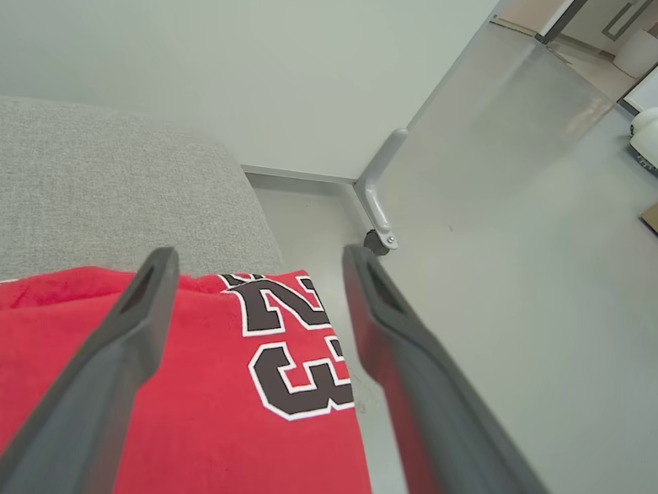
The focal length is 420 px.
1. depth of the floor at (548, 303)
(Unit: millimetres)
The depth is 1346 millimetres.
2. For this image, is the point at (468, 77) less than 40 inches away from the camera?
no
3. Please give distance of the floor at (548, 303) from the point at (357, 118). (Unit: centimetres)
My estimate is 83.7 centimetres.
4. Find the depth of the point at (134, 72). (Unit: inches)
Approximately 25.2 inches.
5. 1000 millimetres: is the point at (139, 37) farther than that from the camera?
no
